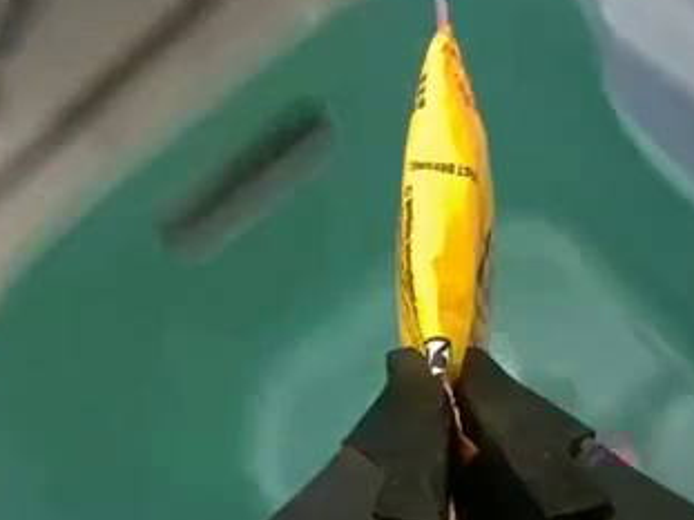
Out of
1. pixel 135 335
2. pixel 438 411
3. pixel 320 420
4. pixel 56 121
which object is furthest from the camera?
pixel 56 121

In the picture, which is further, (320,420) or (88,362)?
(320,420)

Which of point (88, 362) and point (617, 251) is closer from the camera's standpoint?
point (88, 362)

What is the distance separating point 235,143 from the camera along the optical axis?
19.7cm

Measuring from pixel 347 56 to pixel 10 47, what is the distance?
1.950m

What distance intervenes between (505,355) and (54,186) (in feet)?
5.173

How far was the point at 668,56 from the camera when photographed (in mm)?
255

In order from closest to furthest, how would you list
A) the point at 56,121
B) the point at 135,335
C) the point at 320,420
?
1. the point at 135,335
2. the point at 320,420
3. the point at 56,121

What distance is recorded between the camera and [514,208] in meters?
0.258

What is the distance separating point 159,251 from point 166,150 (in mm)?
33

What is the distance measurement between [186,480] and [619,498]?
182 millimetres

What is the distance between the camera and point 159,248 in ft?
0.677

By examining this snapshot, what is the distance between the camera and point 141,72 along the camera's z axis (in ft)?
5.455

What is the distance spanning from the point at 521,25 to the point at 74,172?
1.598 meters

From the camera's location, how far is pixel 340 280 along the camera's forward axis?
0.855ft

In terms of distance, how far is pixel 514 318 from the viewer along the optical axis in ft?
0.826

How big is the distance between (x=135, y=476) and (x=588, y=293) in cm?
15.5

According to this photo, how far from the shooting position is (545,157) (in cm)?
22.6

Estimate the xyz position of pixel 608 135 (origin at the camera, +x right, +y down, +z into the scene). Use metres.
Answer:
(0.070, -0.033, 0.192)

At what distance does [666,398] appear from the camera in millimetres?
225

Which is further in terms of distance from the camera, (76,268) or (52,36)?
(52,36)

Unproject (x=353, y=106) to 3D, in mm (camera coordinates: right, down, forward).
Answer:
(2, -43, 202)

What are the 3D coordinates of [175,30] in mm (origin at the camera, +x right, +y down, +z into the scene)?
(-390, -525, 1668)
